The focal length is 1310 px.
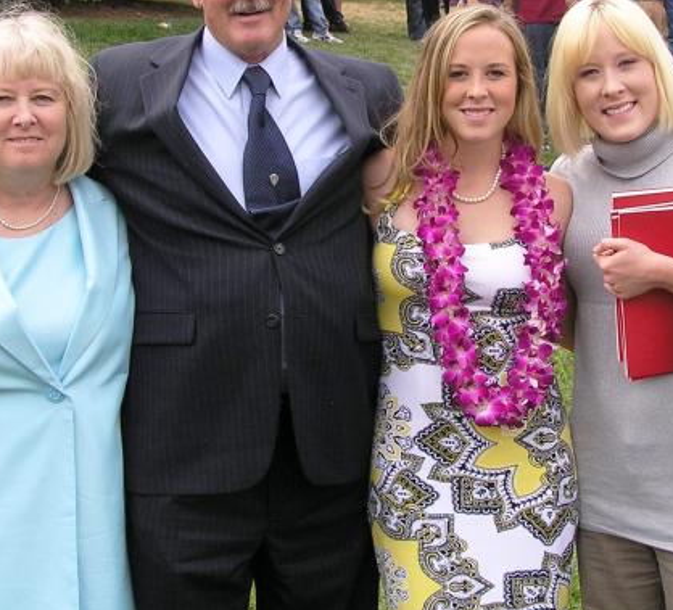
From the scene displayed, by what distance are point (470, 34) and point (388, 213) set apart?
0.49m

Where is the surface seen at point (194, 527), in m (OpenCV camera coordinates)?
(-0.34, 0.54, 3.18)

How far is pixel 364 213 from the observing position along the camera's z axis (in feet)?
10.9

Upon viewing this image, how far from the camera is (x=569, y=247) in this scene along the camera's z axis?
3.26 metres

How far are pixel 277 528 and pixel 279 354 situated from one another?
1.48 ft

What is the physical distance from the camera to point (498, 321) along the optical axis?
3177mm

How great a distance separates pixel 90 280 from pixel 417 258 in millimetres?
781

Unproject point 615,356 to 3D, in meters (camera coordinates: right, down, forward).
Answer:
(0.67, 0.12, 3.15)

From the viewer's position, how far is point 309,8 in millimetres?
13213

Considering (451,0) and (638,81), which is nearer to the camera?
(638,81)

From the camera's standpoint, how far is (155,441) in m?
3.15

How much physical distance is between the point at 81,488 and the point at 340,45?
10622 mm

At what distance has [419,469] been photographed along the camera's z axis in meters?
3.22

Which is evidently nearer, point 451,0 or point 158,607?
point 158,607

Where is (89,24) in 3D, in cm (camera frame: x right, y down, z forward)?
(-236, -267, 1245)

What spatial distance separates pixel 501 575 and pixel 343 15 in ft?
42.9

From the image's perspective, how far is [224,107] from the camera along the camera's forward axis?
3.26 meters

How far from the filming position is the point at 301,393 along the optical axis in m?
3.16

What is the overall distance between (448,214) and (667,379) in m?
0.65

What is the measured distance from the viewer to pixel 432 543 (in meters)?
3.22
